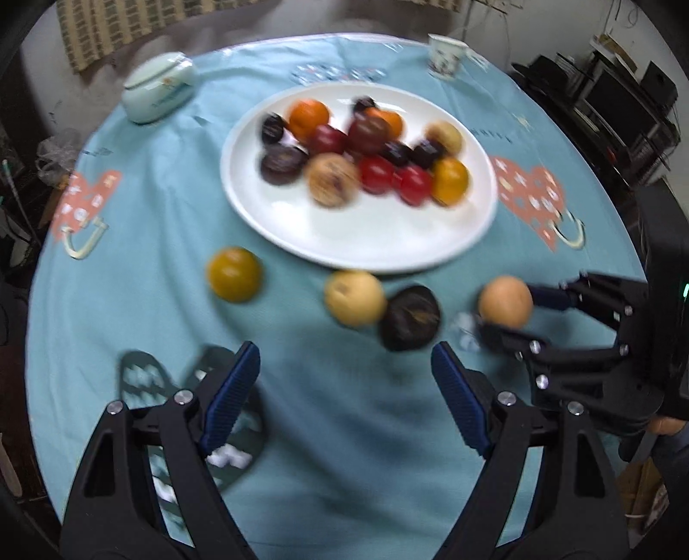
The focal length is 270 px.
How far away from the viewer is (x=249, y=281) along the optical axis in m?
0.169

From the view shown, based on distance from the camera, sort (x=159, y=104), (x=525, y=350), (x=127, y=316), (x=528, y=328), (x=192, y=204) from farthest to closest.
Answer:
(x=159, y=104) > (x=192, y=204) > (x=528, y=328) > (x=127, y=316) > (x=525, y=350)

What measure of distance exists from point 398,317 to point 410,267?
34mm

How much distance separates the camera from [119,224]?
0.202 metres

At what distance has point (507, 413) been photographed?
6.2cm

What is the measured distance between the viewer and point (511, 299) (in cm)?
15.8

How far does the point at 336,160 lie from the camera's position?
0.197 m

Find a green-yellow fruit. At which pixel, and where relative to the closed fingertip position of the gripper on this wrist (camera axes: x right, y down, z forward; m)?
(235, 275), offset (-0.072, -0.033, 0.035)

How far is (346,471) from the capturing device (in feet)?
0.459

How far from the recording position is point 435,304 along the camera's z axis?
0.178m

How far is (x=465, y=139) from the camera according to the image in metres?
0.246

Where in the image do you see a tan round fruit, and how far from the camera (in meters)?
(506,302), 0.159 meters

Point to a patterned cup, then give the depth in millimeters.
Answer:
[446, 56], 327 millimeters

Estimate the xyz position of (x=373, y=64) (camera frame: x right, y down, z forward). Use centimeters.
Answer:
(5.2, -37.4, 36.6)

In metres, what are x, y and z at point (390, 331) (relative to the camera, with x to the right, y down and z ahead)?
(0.030, 0.038, 0.169)

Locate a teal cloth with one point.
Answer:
[129, 181]

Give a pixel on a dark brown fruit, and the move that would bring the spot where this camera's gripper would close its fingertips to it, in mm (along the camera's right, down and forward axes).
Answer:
[410, 318], offset (44, -5, 40)

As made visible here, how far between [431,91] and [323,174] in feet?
1.001

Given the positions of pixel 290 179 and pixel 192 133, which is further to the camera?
pixel 192 133

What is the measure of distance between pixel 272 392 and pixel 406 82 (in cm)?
46.3

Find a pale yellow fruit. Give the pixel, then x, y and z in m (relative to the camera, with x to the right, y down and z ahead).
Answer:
(355, 297), at (0.007, 0.015, 0.163)

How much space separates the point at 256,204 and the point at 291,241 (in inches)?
1.93

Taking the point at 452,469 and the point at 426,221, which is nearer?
the point at 452,469
